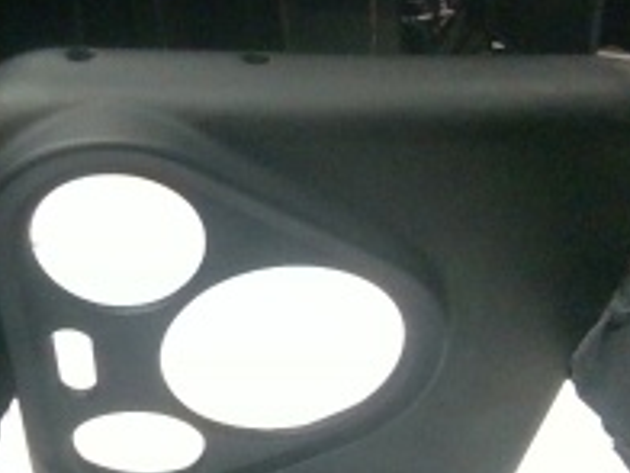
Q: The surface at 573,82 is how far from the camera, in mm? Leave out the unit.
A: 72
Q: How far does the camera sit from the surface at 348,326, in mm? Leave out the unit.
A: 78
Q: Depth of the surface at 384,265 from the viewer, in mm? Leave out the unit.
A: 74
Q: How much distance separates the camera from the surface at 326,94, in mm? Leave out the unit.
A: 68
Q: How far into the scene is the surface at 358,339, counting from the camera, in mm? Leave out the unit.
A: 80
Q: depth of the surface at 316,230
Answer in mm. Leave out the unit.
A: 71
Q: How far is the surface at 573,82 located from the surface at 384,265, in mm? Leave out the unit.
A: 26
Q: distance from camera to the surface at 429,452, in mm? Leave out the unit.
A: 93
